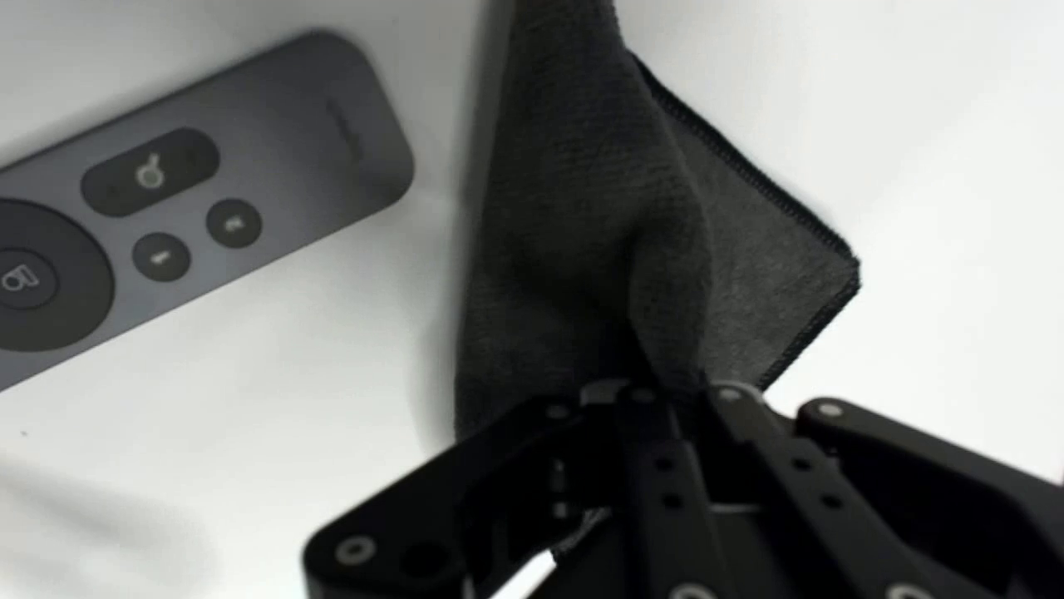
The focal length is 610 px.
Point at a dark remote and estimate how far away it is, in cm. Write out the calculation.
Location: (250, 166)
Edges: (131, 112), (215, 288)
Span in the image = √((215 - 131)² + (288 - 112)²) = 195 px
Physical span ≈ 4.8 cm
Distance from the camera = focal length × physical span / span in the image = 610 × 4.8 / 195 = 15.0 cm
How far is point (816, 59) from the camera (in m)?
0.207
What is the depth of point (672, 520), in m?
0.083
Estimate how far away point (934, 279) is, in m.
0.268
